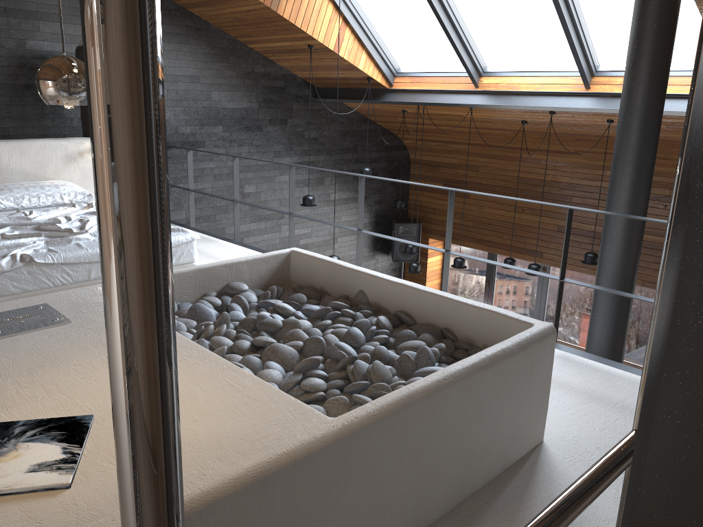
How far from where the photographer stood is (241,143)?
317 inches

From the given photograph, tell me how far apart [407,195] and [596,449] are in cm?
814

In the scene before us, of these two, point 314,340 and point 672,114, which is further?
point 672,114

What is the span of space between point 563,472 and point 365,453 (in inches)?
46.3

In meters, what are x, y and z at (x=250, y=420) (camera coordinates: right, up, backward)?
(-0.31, -0.48, -1.85)

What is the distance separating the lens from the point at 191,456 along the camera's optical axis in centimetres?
165

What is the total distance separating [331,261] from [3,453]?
225 centimetres

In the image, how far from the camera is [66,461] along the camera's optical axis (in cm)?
159

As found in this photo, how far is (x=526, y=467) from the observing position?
2.65m

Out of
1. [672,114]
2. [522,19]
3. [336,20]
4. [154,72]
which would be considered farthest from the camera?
[336,20]

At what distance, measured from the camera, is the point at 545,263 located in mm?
9067

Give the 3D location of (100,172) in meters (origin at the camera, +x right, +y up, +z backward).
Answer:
(-0.08, 0.03, -0.19)

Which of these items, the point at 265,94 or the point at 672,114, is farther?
the point at 265,94

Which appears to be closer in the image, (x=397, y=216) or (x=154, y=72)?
(x=154, y=72)

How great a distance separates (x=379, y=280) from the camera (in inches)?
133

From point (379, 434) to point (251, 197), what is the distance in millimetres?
6723

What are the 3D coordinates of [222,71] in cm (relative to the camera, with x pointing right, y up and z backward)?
(-161, 239, -763)

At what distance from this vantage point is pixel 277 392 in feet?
6.66

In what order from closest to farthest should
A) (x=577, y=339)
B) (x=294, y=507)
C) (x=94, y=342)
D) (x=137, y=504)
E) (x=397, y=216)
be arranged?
(x=137, y=504)
(x=294, y=507)
(x=94, y=342)
(x=577, y=339)
(x=397, y=216)

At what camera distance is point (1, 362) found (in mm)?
2181

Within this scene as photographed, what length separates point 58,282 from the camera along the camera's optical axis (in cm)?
347

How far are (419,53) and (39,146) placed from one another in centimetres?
435

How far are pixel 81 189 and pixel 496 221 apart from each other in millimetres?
6408
